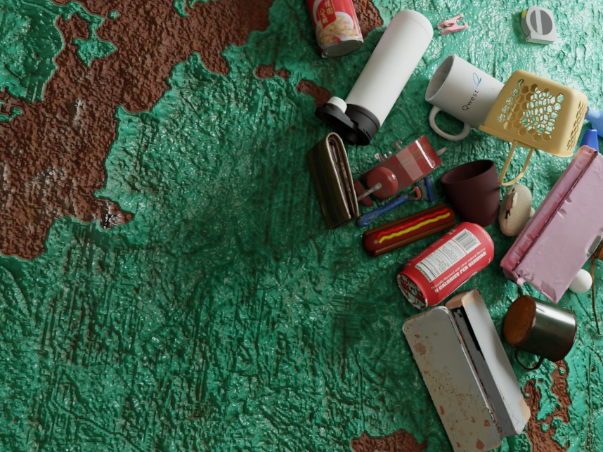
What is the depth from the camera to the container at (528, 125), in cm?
97.5
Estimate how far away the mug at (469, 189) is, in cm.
99.9
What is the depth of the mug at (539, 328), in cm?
98.6
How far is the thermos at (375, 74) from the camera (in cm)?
95.5
